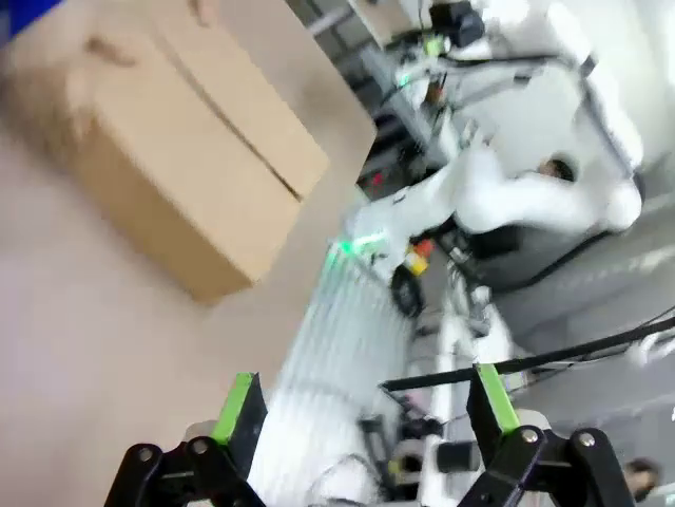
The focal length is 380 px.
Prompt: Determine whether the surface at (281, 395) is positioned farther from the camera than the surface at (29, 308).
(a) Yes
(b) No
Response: a

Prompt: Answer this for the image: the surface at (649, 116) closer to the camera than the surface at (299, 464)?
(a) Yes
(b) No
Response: b

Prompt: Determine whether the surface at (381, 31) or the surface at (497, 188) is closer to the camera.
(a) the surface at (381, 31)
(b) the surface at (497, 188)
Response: b

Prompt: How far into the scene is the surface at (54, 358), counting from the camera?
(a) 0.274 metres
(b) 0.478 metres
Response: a

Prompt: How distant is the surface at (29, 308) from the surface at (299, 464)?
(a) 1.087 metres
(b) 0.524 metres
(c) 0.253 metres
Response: b

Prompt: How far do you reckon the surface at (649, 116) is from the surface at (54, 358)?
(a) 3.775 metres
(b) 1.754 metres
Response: a

